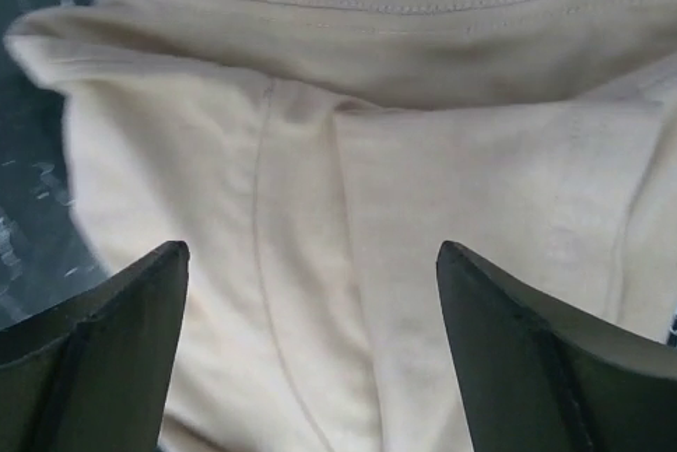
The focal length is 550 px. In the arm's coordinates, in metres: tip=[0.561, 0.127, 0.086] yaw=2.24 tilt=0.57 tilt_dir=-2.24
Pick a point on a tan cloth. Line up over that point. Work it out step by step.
Tan cloth: at (309, 116)
Spot straight below the gripper: (339, 178)
Gap right in the picture ~ -0.011 m
Gap up in the picture ~ 0.024 m
Picture right, in the arm's axes = (cos(yaw), sin(yaw)) = (cos(2.24), sin(2.24)) = (-0.620, 0.784)
Picture up, in the arm's axes = (-sin(yaw), cos(yaw)) = (-0.784, -0.620)
Move = gap right * picture right + gap up * picture up = -0.011 * (-0.620, 0.784) + 0.024 * (-0.784, -0.620) = (-0.012, -0.024) m
New position = tip + move = (0.561, 0.127) + (-0.012, -0.024) = (0.549, 0.103) m
Length of the move = sqrt((-0.012)**2 + (-0.024)**2) = 0.027 m
Lined up already (within 0.02 m)? 0.027 >= 0.02, so no
